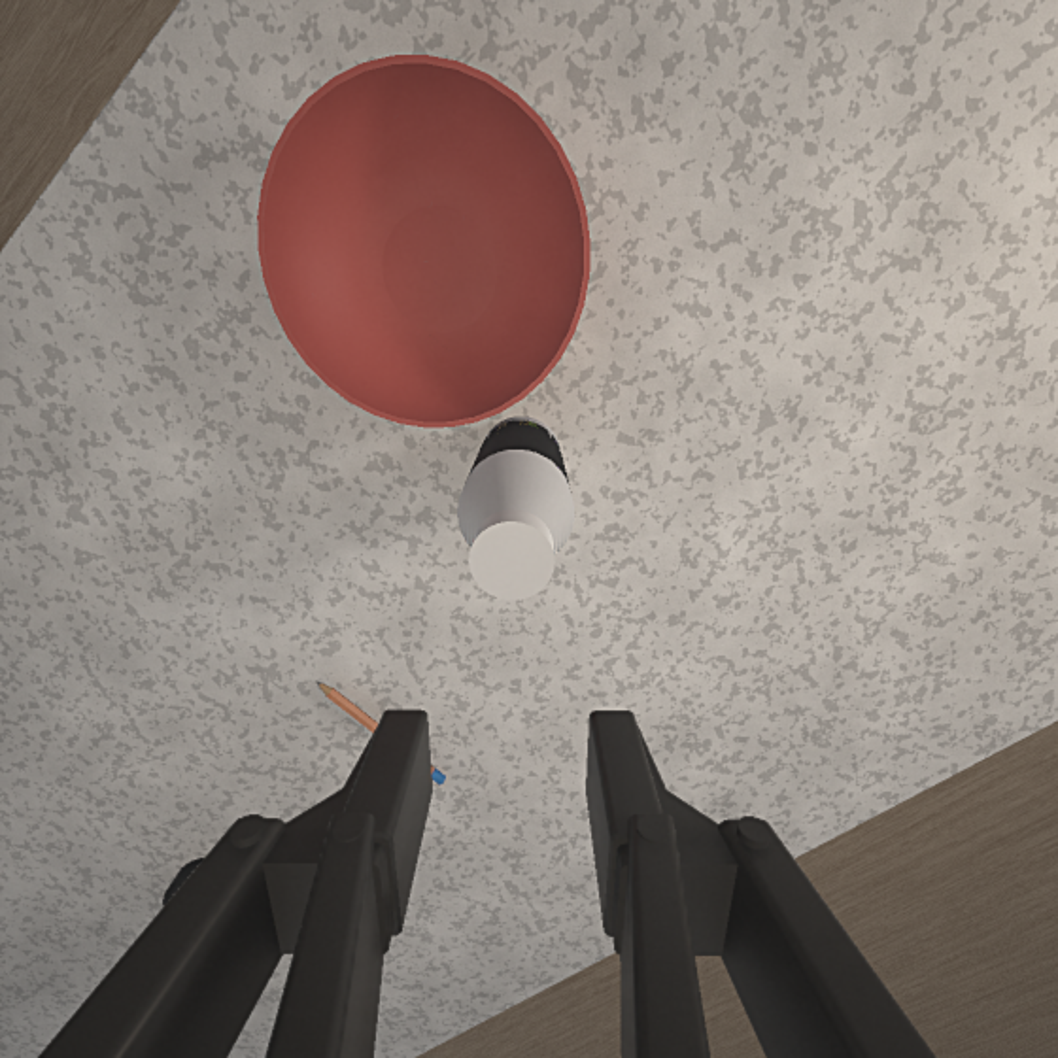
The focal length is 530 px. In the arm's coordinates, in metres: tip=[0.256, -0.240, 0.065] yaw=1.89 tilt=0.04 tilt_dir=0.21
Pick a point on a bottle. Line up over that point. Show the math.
Bottle: at (516, 490)
Spot straight below the gripper: (518, 581)
Error right in the image ≈ -0.001 m
Error up in the image ≈ 0.025 m
Image right, in the arm's axes = (cos(yaw), sin(yaw)) = (cos(1.89), sin(1.89)) = (-0.314, 0.949)
Image up, in the arm's axes = (-sin(yaw), cos(yaw)) = (-0.949, -0.314)
Move = error right * image right + error up * image up = -0.001 * (-0.314, 0.949) + 0.025 * (-0.949, -0.314) = (-0.023, -0.009) m
Goal = tip + move = (0.256, -0.240) + (-0.023, -0.009) = (0.233, -0.249) m
Length of the move = sqrt((-0.023)^2 + (-0.009)^2) = 0.025 m
Lined up before the move (within 0.02 m)? 0.025 >= 0.02, so no
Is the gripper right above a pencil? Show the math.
Pencil: at (365, 718)
Spot straight below the gripper: (518, 581)
Error right in the image ≈ -0.121 m
Error up in the image ≈ -0.195 m
Image right, in the arm's axes = (cos(yaw), sin(yaw)) = (cos(1.89), sin(1.89)) = (-0.314, 0.949)
Image up, in the arm's axes = (-sin(yaw), cos(yaw)) = (-0.949, -0.314)
Move = error right * image right + error up * image up = -0.121 * (-0.314, 0.949) + (-0.195) * (-0.949, -0.314) = (0.223, -0.054) m
Goal = tip + move = (0.256, -0.240) + (0.223, -0.054) = (0.479, -0.294) m
Length of the move = sqrt(0.223^2 + (-0.054)^2) = 0.229 m
Lined up (within 0.02 m)? 0.229 >= 0.02, so no
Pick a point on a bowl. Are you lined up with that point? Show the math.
Bowl: at (424, 240)
Spot straight below the gripper: (518, 581)
Error right in the image ≈ -0.055 m
Error up in the image ≈ 0.129 m
Image right, in the arm's axes = (cos(yaw), sin(yaw)) = (cos(1.89), sin(1.89)) = (-0.314, 0.949)
Image up, in the arm's axes = (-sin(yaw), cos(yaw)) = (-0.949, -0.314)
Move = error right * image right + error up * image up = -0.055 * (-0.314, 0.949) + 0.129 * (-0.949, -0.314) = (-0.105, -0.093) m
Goal = tip + move = (0.256, -0.240) + (-0.105, -0.093) = (0.151, -0.333) m
Length of the move = sqrt((-0.105)^2 + (-0.093)^2) = 0.140 m
Lined up (within 0.02 m)? 0.140 >= 0.02, so no
